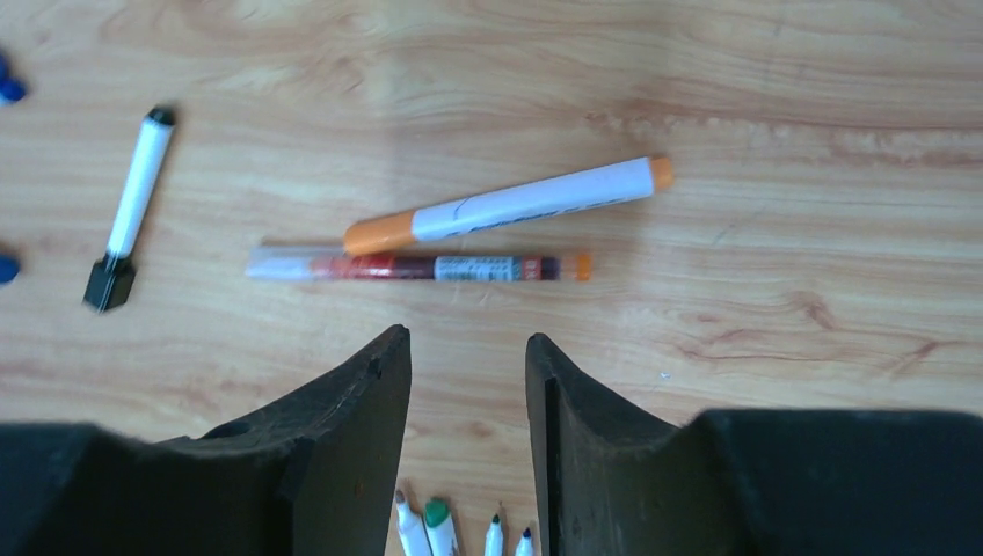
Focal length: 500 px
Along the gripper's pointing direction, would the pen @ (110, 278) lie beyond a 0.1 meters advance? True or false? False.
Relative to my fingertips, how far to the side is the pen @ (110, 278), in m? Left by 0.164 meters.
